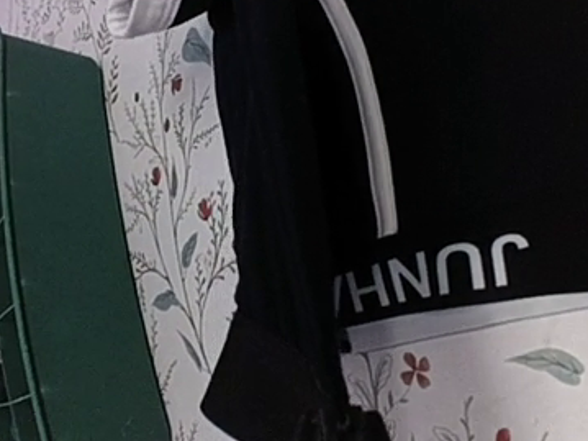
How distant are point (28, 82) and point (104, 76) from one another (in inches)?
2.58

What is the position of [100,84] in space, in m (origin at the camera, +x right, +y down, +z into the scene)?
(-0.140, -0.094, 0.376)

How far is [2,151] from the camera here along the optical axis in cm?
29.7

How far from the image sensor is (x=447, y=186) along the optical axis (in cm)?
18.5

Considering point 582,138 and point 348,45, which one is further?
point 348,45

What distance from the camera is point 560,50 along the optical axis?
15.5cm

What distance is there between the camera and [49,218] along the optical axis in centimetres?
30.9

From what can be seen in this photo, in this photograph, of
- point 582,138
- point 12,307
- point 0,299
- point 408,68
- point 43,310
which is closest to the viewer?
point 582,138

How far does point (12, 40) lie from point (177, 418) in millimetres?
262

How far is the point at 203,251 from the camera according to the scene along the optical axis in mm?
292

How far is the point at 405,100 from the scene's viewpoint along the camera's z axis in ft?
0.653

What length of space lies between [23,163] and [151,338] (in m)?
0.130

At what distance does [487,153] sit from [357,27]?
7.9cm

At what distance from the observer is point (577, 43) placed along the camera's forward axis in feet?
0.496

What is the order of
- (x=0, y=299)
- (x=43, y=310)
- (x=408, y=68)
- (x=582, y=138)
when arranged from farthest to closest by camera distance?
(x=0, y=299)
(x=43, y=310)
(x=408, y=68)
(x=582, y=138)

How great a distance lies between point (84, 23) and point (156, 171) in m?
0.180

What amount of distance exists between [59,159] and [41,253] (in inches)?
2.52

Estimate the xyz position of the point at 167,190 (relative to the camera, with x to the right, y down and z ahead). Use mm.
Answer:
(-73, -16, 317)

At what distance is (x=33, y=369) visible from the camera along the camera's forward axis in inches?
10.60

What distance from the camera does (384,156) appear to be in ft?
0.679

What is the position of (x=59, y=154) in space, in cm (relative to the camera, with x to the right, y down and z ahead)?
(-14.8, -3.8, 33.0)

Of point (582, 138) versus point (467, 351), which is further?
point (467, 351)

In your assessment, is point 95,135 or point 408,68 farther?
point 95,135
